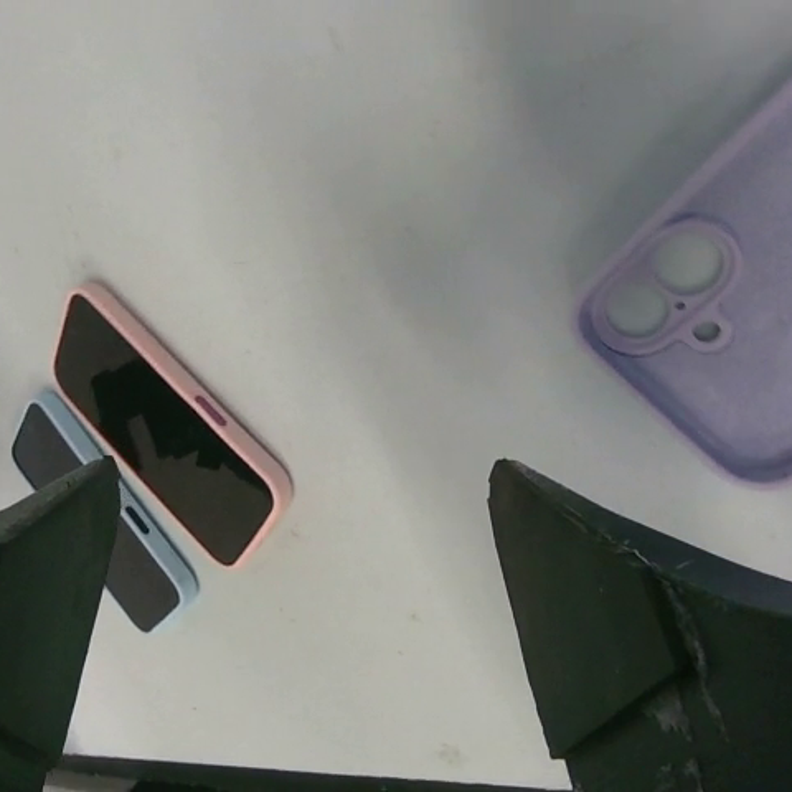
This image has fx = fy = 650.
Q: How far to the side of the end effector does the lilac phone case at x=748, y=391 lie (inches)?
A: right: 4.5
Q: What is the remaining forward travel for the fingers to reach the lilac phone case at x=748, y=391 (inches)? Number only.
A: 1.0
